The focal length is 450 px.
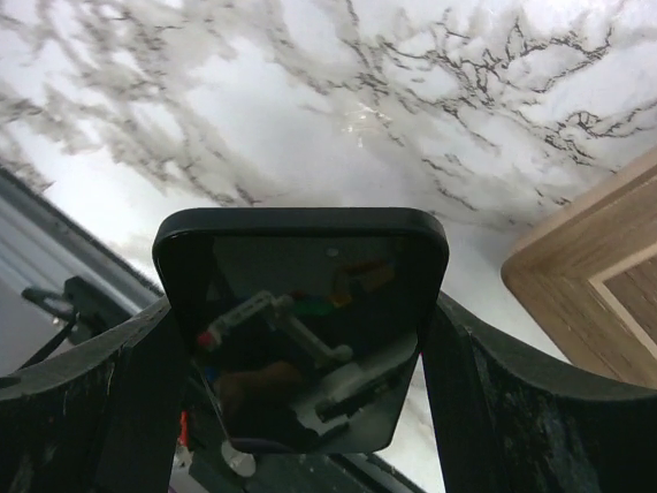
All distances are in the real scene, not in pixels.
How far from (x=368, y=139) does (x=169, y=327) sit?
0.116m

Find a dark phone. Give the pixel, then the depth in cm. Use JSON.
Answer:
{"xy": [299, 294], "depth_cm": 11.6}

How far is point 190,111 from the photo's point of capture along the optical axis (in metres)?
0.238

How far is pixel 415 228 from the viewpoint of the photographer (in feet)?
0.334

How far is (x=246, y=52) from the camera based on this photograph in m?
0.208

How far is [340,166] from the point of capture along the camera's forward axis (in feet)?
0.673

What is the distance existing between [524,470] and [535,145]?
0.126 m

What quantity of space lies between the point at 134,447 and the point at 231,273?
0.142 feet

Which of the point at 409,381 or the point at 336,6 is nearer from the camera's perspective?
the point at 409,381

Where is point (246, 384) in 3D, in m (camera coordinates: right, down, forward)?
(-0.026, 0.044, 0.146)

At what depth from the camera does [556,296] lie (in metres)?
0.154

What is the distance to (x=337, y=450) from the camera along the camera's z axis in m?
0.184

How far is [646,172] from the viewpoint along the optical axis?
13.0 cm

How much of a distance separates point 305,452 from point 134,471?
0.096 metres

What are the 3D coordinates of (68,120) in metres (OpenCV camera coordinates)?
(-0.171, -0.083, 0.292)

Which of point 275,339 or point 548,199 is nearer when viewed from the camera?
point 275,339

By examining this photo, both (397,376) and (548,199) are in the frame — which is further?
(548,199)

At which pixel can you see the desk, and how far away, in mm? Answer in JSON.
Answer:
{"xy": [302, 97], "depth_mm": 202}

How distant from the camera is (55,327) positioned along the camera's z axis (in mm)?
394
